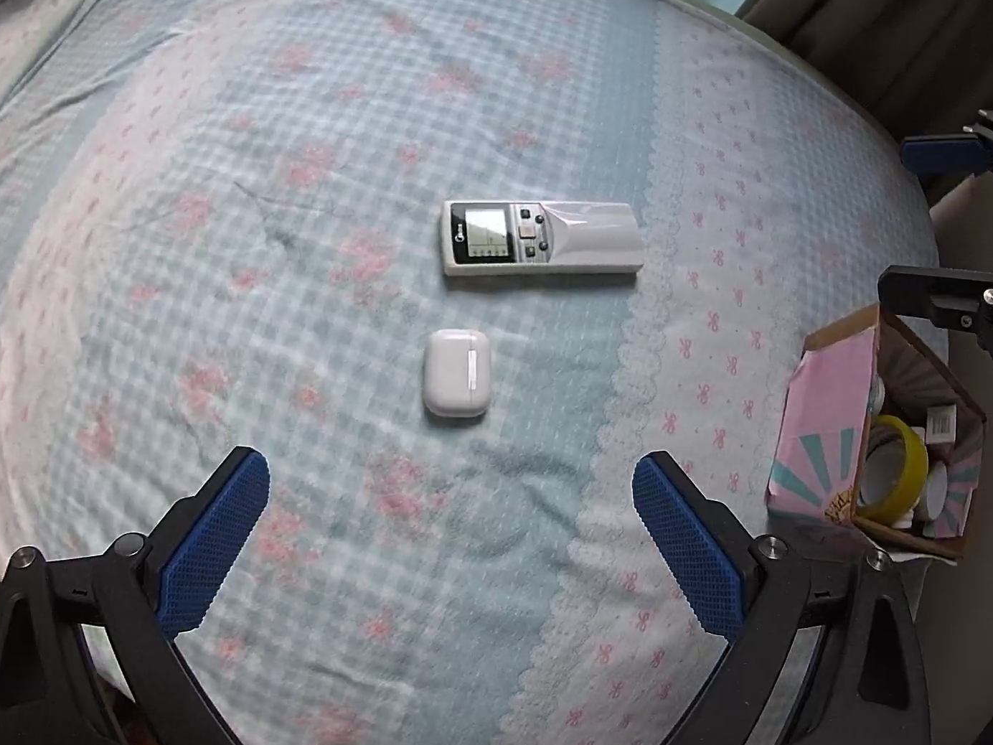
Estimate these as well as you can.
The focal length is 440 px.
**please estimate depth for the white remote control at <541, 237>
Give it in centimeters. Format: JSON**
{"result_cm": 33.0}

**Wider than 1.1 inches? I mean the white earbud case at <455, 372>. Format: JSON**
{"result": true}

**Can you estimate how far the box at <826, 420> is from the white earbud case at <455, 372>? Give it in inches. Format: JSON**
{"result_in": 12.2}

